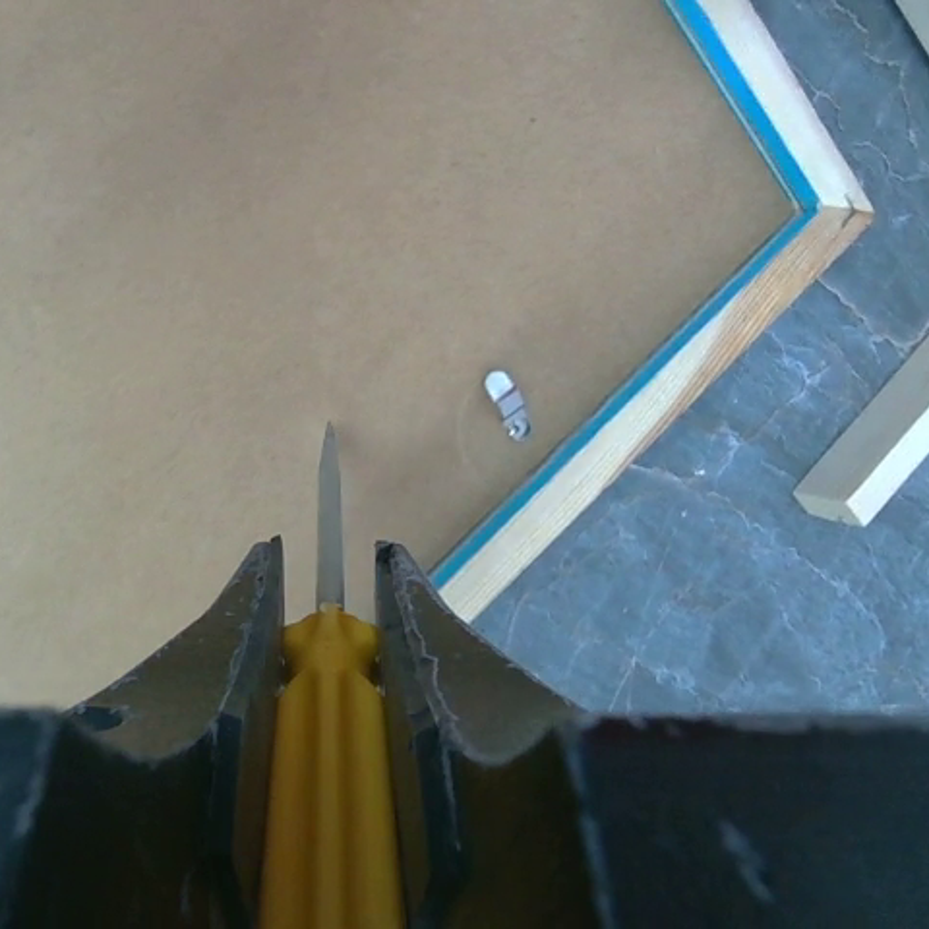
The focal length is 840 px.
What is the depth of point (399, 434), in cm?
23.6
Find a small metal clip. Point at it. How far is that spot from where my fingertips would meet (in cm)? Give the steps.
Where the fingertips would meet: pixel (333, 562), depth ≈ 15.0 cm
Small metal clip: pixel (498, 382), depth ≈ 24.0 cm
Ahead = object depth - fingertip depth = 24.0 - 15.0 = 9.0 cm
Right of the fingertips ≈ 4.6 cm
Down from the fingertips ≈ -4.1 cm
Straight-line distance = √(ahead² + right² + down²) = √(9.0² + 4.6² + (-4.1)²) = 10.9 cm
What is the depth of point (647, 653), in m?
0.278
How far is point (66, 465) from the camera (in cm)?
21.4
